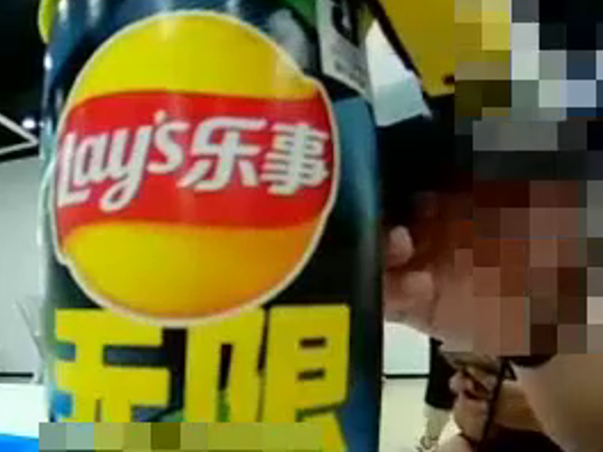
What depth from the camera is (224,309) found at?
6.0 cm

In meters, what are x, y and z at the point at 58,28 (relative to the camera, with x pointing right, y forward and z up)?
(-0.039, 0.072, 0.037)

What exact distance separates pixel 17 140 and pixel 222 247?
5.33m

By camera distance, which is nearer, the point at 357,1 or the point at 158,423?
the point at 158,423

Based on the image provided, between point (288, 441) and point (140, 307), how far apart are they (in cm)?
2.7

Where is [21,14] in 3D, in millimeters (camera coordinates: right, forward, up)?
(-1772, 2696, 1593)

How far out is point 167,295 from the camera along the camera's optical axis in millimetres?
59

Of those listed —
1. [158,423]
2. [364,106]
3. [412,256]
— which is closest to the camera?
[158,423]

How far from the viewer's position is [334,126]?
0.07 m

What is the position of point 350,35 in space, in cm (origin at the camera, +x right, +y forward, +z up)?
(0.9, 8.0, 3.4)

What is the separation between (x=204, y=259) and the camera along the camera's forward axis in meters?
0.06

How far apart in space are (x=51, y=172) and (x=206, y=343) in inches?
1.44

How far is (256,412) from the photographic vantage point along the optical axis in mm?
60

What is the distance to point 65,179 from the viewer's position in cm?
6.4

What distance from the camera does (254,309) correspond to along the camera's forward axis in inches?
2.41

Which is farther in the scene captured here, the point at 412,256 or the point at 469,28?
the point at 412,256

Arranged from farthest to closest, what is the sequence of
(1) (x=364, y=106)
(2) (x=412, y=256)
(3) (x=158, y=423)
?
(2) (x=412, y=256) > (1) (x=364, y=106) > (3) (x=158, y=423)

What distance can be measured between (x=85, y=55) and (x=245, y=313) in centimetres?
4.6

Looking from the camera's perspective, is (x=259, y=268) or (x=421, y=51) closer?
(x=259, y=268)

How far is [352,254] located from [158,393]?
34mm

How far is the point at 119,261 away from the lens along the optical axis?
5.9cm

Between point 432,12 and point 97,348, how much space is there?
76mm

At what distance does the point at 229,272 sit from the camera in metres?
0.06
